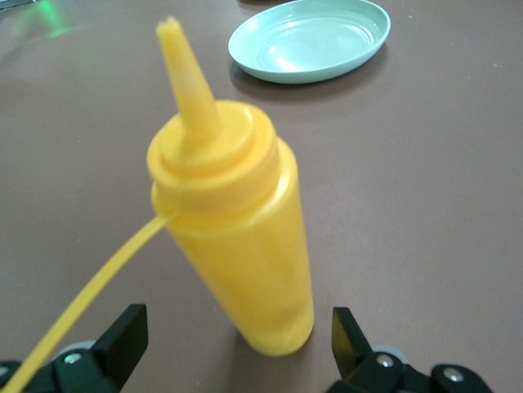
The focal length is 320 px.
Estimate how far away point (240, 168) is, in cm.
7.9
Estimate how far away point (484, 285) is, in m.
0.19
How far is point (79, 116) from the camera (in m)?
0.41
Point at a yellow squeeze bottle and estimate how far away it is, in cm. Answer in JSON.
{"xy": [224, 173], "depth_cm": 7.8}
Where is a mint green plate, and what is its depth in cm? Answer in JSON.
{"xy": [300, 41], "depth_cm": 41.7}
